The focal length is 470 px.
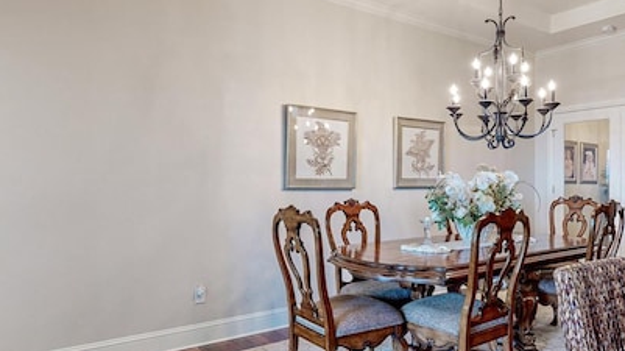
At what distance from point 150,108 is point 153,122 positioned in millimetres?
98

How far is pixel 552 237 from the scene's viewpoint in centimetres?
356

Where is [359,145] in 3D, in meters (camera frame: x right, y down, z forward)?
(0.45, -0.27, 4.34)

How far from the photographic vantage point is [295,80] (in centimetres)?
401

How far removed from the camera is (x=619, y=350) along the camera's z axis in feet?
4.39

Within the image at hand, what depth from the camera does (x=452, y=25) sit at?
16.0 ft

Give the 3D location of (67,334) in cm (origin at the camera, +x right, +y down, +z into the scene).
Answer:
(-151, 100, 315)

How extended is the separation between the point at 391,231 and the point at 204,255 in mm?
1845

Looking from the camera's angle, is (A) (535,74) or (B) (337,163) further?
(A) (535,74)

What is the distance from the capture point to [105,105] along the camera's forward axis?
10.8 feet

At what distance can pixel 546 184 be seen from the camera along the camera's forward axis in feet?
18.3

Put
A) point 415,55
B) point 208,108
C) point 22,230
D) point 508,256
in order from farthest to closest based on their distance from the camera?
1. point 415,55
2. point 208,108
3. point 22,230
4. point 508,256

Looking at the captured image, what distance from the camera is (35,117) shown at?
308 cm

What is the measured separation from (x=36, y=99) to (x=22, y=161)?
0.39m

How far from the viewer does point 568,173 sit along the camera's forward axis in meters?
5.36

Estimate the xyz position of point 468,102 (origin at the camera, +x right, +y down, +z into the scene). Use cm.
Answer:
(175, -82, 509)

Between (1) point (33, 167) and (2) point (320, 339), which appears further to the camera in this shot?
(1) point (33, 167)

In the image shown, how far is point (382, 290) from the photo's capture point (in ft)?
9.95

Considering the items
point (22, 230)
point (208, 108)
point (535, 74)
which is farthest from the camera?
point (535, 74)

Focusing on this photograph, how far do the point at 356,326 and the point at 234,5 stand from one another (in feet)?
8.58

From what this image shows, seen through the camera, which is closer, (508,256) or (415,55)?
(508,256)

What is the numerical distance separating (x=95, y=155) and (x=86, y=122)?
0.21 m

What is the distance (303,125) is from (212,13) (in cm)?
110
